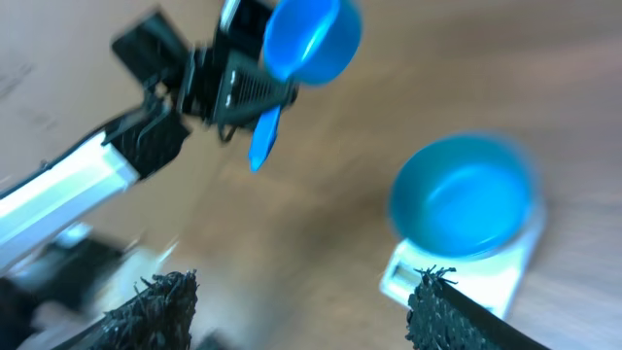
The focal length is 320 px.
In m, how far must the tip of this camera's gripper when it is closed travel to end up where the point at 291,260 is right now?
0.558

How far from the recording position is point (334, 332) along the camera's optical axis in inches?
19.50

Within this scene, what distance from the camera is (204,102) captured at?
0.304 m

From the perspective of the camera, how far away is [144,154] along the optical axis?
0.336m

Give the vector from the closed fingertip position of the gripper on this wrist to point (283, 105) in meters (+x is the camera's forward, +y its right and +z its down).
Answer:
(0.175, -0.021, -0.093)

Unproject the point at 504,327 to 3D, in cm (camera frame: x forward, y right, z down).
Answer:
(6.4, 4.0, 3.1)

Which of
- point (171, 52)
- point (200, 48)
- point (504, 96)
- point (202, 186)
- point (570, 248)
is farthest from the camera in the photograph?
point (202, 186)

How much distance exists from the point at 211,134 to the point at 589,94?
0.918m

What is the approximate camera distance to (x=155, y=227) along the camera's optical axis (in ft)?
3.163

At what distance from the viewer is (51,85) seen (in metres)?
0.750

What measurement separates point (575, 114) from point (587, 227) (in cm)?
17.3

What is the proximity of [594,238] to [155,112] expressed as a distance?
51.1 cm

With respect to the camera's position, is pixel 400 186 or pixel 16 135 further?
pixel 16 135

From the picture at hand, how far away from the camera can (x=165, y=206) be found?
0.973 meters

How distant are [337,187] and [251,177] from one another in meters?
0.322

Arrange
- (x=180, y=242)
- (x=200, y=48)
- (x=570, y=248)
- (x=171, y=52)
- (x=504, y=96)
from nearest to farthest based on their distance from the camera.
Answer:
(x=200, y=48), (x=171, y=52), (x=570, y=248), (x=504, y=96), (x=180, y=242)

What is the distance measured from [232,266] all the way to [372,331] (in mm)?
387

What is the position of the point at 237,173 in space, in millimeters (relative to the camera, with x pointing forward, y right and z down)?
(957, -214, 0)

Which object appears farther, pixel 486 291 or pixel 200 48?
pixel 486 291

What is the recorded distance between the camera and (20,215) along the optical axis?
0.994 feet

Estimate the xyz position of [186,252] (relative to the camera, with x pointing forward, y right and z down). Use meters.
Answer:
(0.899, -0.349, 0.225)

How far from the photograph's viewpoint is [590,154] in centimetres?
40.7

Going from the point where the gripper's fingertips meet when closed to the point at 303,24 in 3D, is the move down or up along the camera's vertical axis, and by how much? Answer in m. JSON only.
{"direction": "up", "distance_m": 0.179}

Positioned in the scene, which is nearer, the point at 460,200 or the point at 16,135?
the point at 460,200

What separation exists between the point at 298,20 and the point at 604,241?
0.413m

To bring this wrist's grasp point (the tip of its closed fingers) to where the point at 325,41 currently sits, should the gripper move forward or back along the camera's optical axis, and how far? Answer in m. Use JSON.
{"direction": "forward", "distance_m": 0.147}

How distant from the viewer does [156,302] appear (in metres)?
0.072
